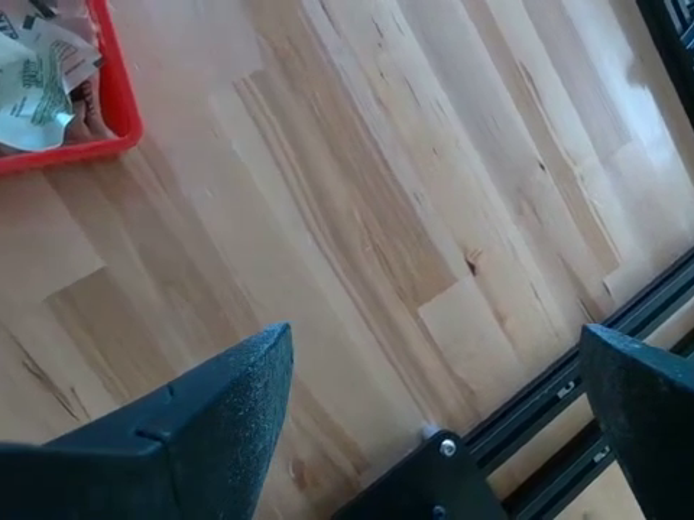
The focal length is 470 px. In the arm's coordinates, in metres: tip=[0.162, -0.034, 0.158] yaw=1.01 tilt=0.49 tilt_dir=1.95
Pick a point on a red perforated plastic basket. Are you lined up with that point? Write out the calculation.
Red perforated plastic basket: pixel (119, 103)
Spot straight below the gripper: (326, 301)
Error right in the image: about -0.106 m
Error up in the image: about 0.097 m
Image right, in the arm's axes = (cos(yaw), sin(yaw)) = (cos(1.01), sin(1.01)) = (0.532, 0.847)
Image up, in the arm's axes = (-sin(yaw), cos(yaw)) = (-0.847, 0.532)
Move = error right * image right + error up * image up = -0.106 * (0.532, 0.847) + 0.097 * (-0.847, 0.532) = (-0.139, -0.038) m
Goal = tip + move = (0.162, -0.034) + (-0.139, -0.038) = (0.023, -0.072) m
Length of the move = sqrt((-0.139)^2 + (-0.038)^2) = 0.144 m
Lined up (within 0.02 m)? 0.144 >= 0.02, so no
